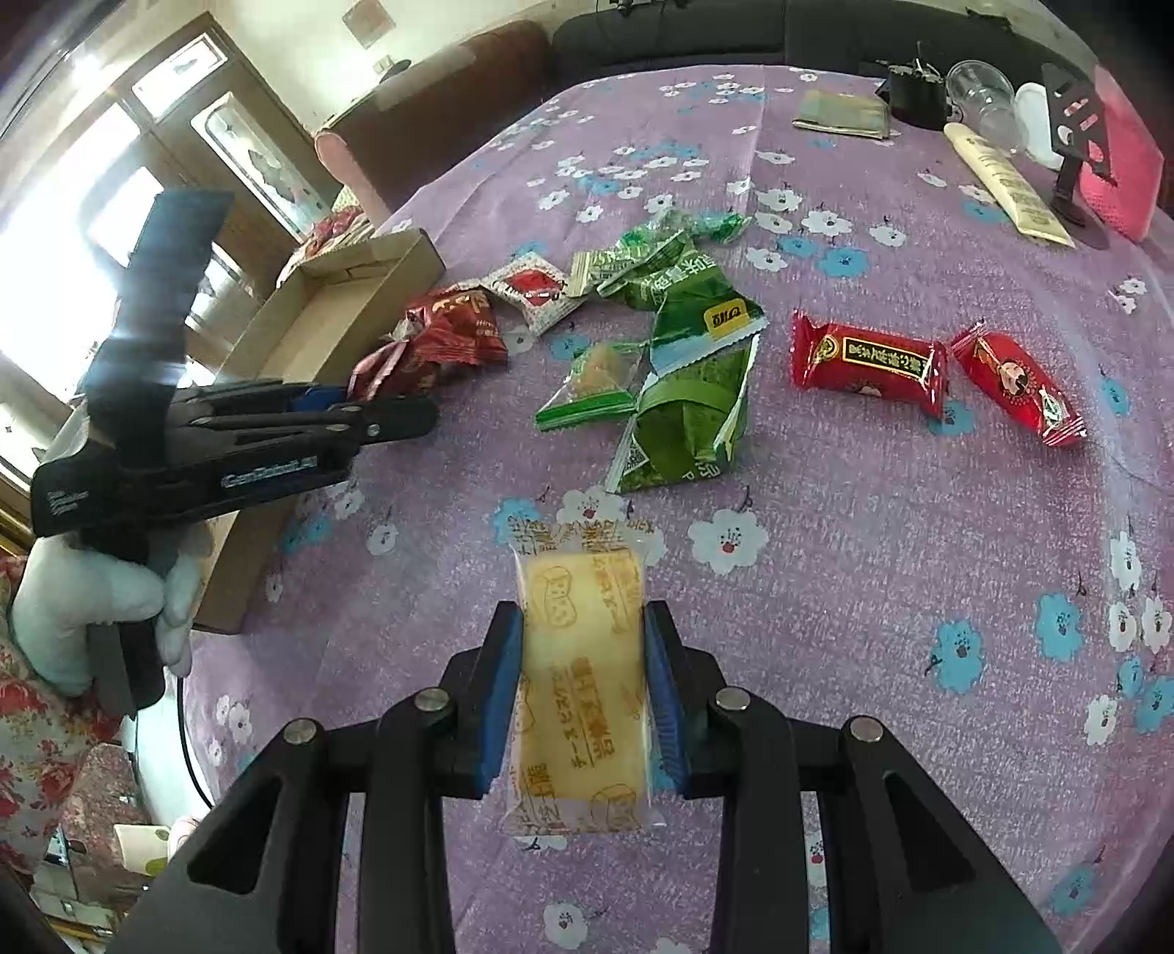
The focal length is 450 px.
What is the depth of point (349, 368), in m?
0.246
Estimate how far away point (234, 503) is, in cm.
10.4
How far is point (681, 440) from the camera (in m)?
0.138
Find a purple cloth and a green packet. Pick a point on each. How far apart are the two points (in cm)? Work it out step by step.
Purple cloth: pixel (935, 581), depth ≈ 10.7 cm
Green packet: pixel (687, 425), depth ≈ 13.3 cm
Difference in the image plane ≈ 9.2 cm
Depth difference = 13.3 - 10.7 = 2.6 cm
Straight-line distance = sqrt(difference in the image plane^2 + depth difference^2) = sqrt(9.2^2 + 2.6^2) = 9.6 cm
